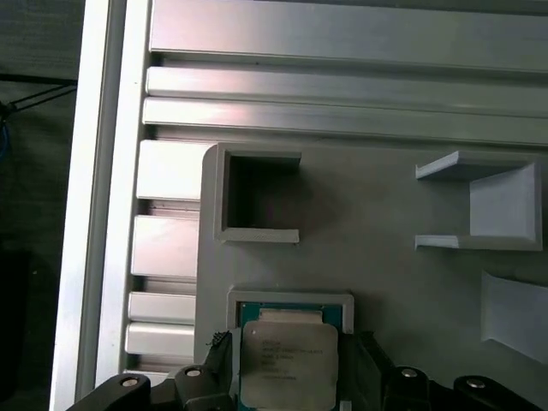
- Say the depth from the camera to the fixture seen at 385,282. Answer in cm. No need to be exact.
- 17 centimetres
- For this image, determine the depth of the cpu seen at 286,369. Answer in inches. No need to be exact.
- 6 inches
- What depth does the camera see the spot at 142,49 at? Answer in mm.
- 182 millimetres
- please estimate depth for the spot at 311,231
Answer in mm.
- 169 millimetres
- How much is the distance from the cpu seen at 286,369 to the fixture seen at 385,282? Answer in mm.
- 63 millimetres
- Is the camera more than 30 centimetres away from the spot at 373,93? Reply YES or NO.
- NO
